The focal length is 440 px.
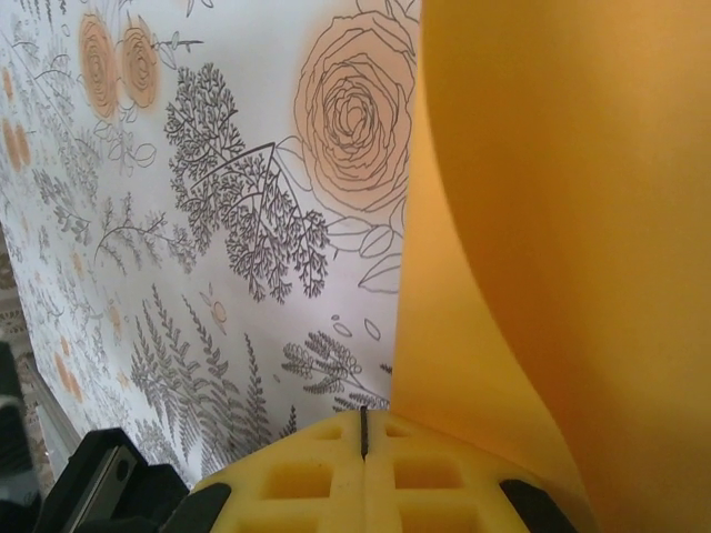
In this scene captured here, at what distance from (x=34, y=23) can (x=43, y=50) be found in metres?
0.014

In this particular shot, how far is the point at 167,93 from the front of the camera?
14.2cm

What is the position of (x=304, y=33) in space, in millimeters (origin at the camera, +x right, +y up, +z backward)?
(-12, 50, -93)

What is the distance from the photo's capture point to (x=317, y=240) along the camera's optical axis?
10.7 cm

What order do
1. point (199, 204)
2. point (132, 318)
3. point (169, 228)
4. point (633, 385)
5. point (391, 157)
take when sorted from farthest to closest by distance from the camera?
point (132, 318), point (169, 228), point (199, 204), point (391, 157), point (633, 385)

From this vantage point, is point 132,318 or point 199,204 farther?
point 132,318

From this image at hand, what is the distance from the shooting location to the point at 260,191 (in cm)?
11.8

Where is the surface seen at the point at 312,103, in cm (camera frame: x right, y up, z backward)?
(-1.0, 3.6, -9.7)

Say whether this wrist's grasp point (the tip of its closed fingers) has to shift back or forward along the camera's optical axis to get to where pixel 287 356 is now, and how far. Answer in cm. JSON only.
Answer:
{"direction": "forward", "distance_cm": 3.5}

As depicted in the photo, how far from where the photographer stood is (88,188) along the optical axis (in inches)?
8.69

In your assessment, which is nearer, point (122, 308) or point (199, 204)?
point (199, 204)

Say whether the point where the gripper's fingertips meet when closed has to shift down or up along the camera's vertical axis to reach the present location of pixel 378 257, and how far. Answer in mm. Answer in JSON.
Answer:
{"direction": "up", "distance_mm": 38}

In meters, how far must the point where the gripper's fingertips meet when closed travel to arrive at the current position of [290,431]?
0.051

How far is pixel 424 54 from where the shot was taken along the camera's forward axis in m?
0.072

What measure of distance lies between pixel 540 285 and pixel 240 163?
0.088m

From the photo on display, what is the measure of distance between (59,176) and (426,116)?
0.859 ft

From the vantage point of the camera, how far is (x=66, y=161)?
238 millimetres

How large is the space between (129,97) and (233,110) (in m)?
0.072

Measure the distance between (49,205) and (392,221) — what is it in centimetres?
29.3

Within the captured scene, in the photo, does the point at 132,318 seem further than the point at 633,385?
Yes

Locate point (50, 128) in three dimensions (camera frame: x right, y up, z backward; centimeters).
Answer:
(-17.5, 7.8, -24.3)

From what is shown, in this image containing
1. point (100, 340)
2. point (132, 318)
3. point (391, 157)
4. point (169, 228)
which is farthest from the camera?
point (100, 340)

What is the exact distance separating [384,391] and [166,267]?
115 millimetres

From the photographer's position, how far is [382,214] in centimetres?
9.0

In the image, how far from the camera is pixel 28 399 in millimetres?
595

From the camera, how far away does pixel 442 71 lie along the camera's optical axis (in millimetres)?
70

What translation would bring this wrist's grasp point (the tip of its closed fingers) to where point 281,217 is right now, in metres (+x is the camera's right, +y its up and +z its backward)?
(-0.021, 0.048, -0.021)
